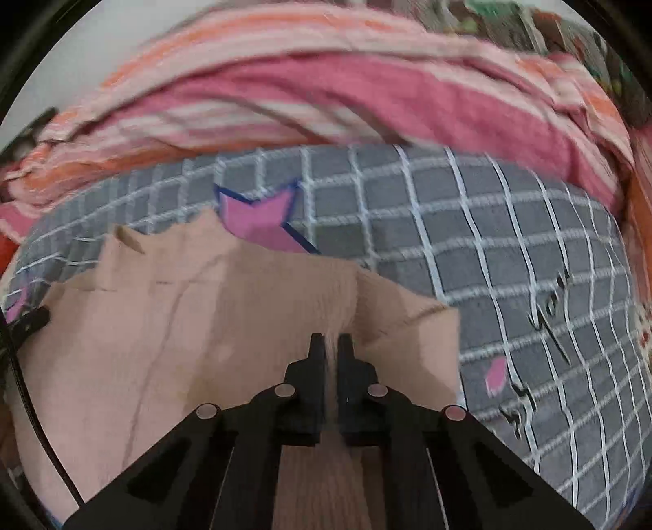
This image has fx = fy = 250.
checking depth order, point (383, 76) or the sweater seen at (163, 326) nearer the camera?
the sweater seen at (163, 326)
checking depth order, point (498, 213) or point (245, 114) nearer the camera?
point (498, 213)
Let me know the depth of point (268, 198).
approximately 20.0cm
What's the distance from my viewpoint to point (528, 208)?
approximately 15.6cm
